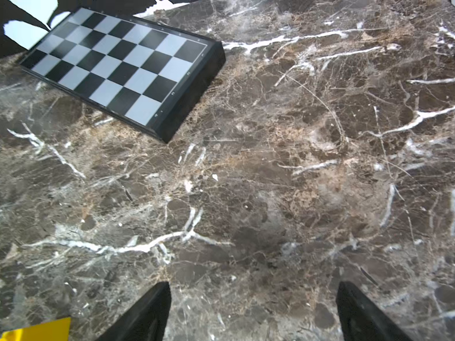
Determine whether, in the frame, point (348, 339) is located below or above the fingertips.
below
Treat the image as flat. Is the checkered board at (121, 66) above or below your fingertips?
above
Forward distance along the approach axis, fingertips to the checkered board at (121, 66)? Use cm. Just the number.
22.8
